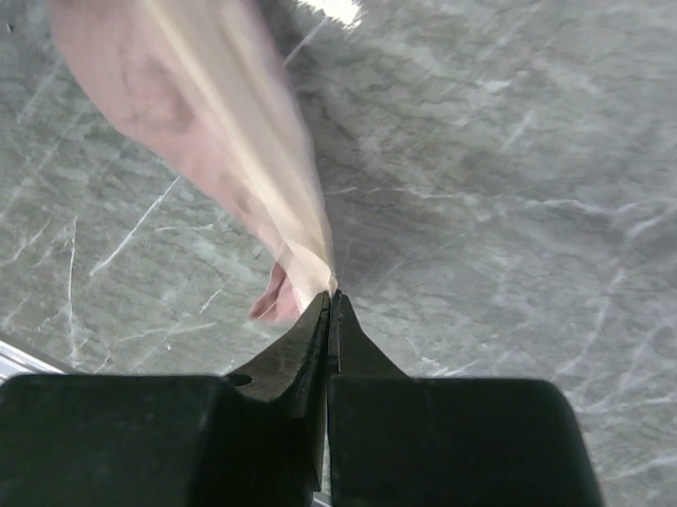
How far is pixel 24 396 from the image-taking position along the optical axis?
33 millimetres

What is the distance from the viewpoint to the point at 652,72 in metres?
0.218

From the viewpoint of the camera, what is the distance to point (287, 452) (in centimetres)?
5.6

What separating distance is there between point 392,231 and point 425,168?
46 mm

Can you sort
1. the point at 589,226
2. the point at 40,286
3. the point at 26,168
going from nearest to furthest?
the point at 589,226, the point at 26,168, the point at 40,286

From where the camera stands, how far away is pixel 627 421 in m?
0.296

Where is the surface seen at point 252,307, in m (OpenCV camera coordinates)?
(-0.070, 0.043, 0.312)

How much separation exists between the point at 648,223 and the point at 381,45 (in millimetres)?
189

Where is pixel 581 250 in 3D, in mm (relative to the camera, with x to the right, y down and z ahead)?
(146, 0, 257)

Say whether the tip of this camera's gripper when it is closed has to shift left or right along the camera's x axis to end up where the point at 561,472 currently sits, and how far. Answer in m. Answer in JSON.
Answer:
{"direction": "right", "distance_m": 0.021}

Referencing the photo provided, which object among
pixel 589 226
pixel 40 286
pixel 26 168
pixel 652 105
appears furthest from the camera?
pixel 40 286

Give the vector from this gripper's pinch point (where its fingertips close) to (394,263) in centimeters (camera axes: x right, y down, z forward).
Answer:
(3.7, -1.0, 13.2)

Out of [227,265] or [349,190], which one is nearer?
[349,190]

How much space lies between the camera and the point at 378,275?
28.6cm

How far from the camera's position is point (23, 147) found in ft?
0.967

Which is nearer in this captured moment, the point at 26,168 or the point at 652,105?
the point at 652,105

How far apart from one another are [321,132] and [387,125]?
0.041 meters

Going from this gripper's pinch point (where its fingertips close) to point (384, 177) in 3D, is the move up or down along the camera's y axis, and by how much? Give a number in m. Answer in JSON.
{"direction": "up", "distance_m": 0.064}

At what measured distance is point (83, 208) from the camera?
30.6cm

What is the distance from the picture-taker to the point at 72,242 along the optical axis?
31.8 centimetres

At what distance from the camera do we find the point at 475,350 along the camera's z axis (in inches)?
11.61

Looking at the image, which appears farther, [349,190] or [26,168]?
[26,168]

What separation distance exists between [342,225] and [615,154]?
16.6 centimetres

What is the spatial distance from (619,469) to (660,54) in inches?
11.39

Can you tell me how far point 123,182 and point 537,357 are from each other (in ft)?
1.039

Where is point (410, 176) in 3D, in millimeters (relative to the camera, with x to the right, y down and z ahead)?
(40, -46, 258)

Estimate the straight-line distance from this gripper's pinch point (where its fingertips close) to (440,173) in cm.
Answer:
13.9
